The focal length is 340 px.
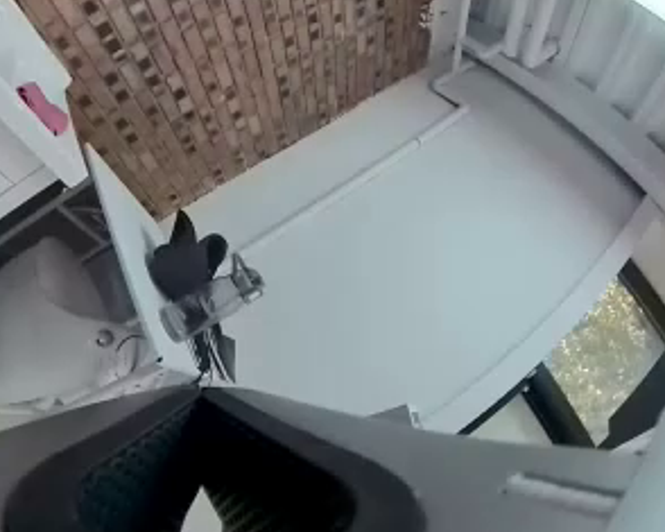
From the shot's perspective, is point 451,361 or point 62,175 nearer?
point 62,175

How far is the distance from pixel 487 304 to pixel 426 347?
327 millimetres

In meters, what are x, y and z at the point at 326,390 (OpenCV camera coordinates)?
(-0.006, 0.486, 1.358)

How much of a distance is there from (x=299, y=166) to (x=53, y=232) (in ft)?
4.160

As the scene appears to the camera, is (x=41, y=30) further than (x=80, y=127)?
No

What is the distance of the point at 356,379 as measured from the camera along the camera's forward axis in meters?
1.380

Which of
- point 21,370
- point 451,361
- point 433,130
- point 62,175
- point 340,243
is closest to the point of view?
point 62,175

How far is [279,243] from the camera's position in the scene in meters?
1.586

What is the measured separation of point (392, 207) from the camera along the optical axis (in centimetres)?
167.7

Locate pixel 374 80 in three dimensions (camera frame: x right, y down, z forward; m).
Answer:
(0.294, -1.038, 1.860)

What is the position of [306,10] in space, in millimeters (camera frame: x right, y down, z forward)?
(-33, -1045, 1207)

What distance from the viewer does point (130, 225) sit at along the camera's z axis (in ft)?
3.158

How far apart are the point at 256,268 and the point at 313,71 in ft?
3.213

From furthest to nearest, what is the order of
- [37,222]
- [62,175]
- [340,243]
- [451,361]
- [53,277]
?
1. [340,243]
2. [451,361]
3. [37,222]
4. [53,277]
5. [62,175]

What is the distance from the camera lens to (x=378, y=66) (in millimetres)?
1793

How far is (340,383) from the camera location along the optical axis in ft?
4.498

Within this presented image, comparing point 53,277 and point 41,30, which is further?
point 53,277

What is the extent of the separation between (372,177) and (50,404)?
1656 millimetres

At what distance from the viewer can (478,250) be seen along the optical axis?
5.267 ft

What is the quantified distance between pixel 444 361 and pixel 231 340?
83.5cm

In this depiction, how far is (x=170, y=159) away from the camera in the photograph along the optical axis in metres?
1.340

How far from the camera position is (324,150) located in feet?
5.965

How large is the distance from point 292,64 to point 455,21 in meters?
1.306
